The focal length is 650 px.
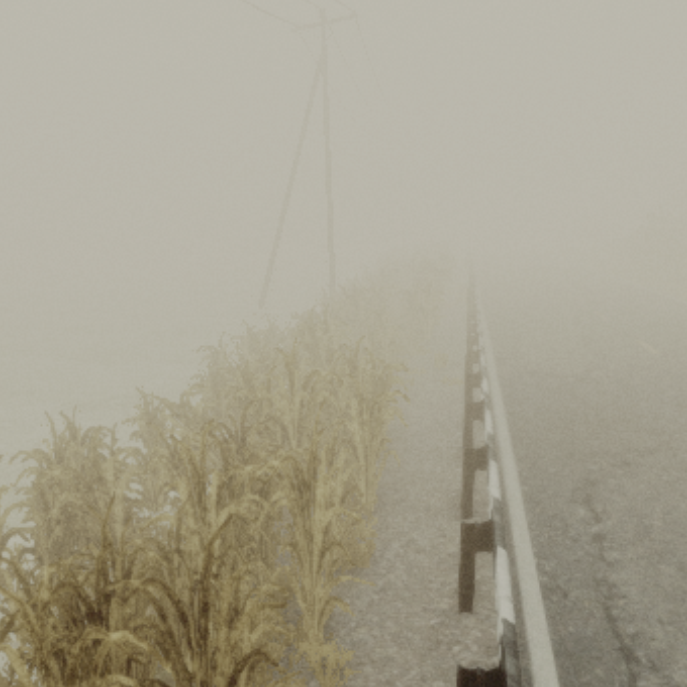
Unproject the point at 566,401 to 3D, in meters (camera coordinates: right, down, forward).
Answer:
(3.93, 1.10, 12.24)

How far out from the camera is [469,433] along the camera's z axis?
380 inches

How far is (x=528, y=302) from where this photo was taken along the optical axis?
88.9 ft

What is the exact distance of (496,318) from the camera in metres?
23.3

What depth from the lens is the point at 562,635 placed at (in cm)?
528

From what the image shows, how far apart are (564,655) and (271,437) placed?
4.45 meters

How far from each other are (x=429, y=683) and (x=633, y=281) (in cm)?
3450

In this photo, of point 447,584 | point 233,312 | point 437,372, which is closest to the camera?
point 447,584

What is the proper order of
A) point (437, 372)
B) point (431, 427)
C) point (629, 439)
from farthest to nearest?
point (437, 372) > point (431, 427) > point (629, 439)

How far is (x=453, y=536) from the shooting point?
733 centimetres

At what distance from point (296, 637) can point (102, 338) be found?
944 inches

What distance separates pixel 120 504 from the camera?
6786 mm

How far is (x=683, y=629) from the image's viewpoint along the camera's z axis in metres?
5.33

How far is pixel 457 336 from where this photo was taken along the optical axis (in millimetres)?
20891

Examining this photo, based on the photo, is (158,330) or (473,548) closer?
(473,548)

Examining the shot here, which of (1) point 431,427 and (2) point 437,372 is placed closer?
(1) point 431,427

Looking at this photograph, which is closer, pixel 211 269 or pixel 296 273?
pixel 296 273

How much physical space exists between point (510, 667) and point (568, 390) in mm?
9859
